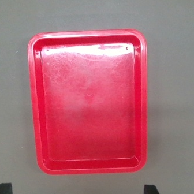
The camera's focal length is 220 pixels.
- forward end effector travel left to the tray at (x=88, y=101) (cm): 38.3
- gripper-frame vertical shift to the tray at (x=88, y=101) (cm; use signs: + is up): 3.2
